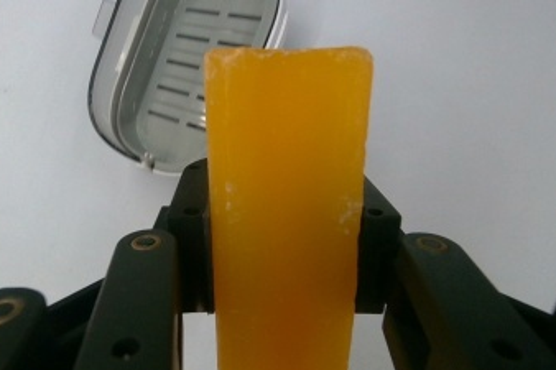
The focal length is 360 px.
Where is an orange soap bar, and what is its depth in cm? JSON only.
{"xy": [287, 96], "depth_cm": 7.1}
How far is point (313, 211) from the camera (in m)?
0.077
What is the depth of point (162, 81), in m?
0.217
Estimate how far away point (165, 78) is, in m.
0.217
